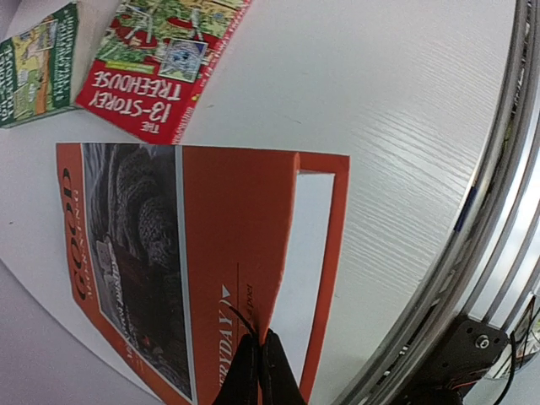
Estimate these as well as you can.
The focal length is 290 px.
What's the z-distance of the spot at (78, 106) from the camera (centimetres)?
It's roughly 25.1 centimeters from the lens.
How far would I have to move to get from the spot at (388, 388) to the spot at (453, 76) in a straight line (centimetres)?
Roughly 29.9 centimeters.
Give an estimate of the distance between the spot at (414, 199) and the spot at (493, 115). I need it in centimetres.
Roughly 11.1 centimeters in a straight line.
